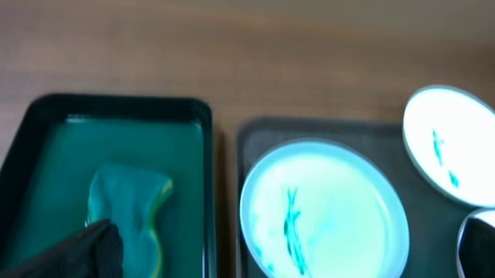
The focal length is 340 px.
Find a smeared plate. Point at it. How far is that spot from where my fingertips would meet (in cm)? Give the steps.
Where the fingertips would meet: pixel (287, 236), depth: about 9.5 cm
Smeared plate: pixel (324, 218), depth: about 37.8 cm
Forward = object depth - fingertip depth = 37.8 - 9.5 = 28.3 cm
Right of the fingertips: about 3.8 cm
Down from the fingertips: about 8.0 cm
Total distance = sqrt(forward^2 + right^2 + down^2) = sqrt(28.3^2 + 3.8^2 + 8.0^2) = 29.7 cm
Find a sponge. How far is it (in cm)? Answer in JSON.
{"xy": [130, 189], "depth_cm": 32.0}
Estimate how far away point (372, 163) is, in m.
0.45
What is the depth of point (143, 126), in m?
0.40
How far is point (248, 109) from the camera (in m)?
0.47
